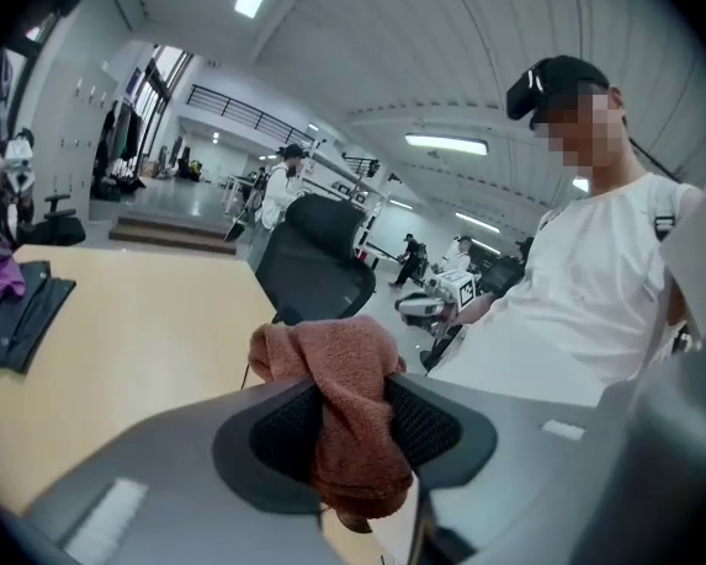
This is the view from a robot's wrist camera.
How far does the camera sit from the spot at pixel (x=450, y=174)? The depth is 326.8 cm.
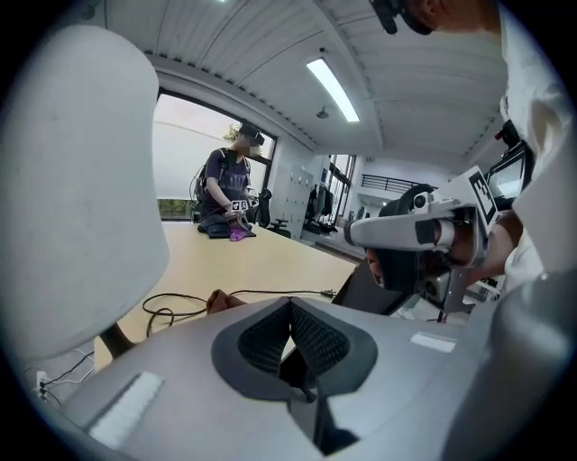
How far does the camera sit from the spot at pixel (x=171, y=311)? The depth is 21.9 cm.
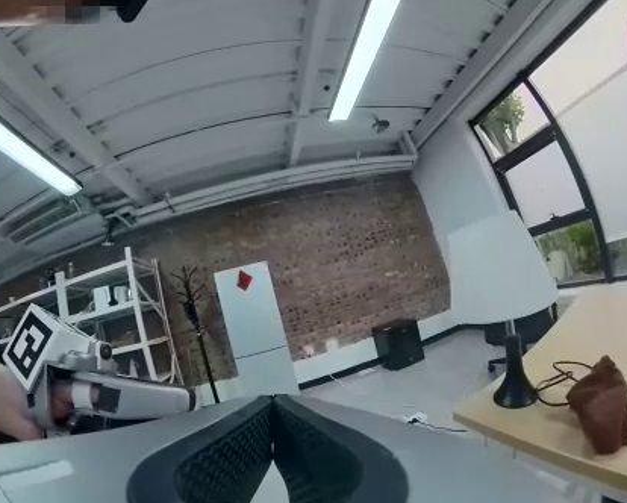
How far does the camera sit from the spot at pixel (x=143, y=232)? The depth is 258.1 cm.
